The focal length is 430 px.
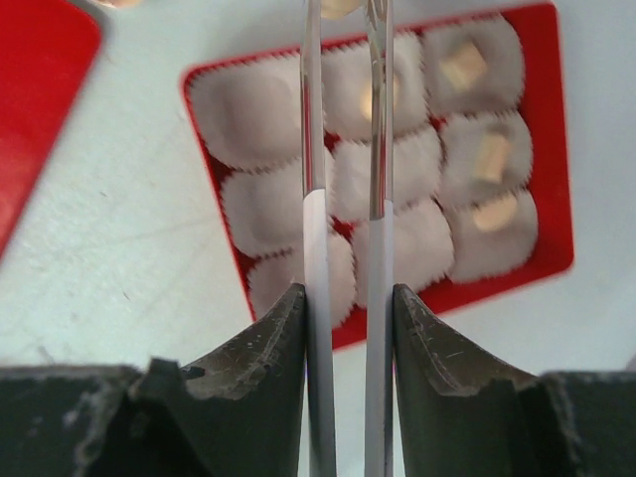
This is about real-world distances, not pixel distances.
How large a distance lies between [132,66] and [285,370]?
27.5 cm

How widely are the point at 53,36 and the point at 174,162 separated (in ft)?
0.334

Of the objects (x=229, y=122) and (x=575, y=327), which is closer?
(x=229, y=122)

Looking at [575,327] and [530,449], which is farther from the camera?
[575,327]

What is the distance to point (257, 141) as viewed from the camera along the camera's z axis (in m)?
0.309

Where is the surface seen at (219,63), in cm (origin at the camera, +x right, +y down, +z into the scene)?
(-6.4, -11.4, 28.2)

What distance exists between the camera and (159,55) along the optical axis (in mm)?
293

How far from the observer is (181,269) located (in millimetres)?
331

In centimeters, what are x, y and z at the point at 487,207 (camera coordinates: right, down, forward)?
(13.9, -2.6, 34.2)

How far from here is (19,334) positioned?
321 millimetres

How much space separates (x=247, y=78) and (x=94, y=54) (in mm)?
96

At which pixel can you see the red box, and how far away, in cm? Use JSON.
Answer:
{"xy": [555, 148], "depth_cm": 31.0}

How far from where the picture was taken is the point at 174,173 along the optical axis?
1.026ft

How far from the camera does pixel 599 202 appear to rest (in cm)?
38.6

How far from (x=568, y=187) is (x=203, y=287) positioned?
0.288 meters

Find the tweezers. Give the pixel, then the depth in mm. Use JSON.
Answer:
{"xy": [316, 248], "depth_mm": 129}

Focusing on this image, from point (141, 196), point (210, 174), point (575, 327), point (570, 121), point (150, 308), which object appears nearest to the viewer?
point (210, 174)

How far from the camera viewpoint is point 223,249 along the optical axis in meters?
0.332

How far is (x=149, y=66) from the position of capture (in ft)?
0.962
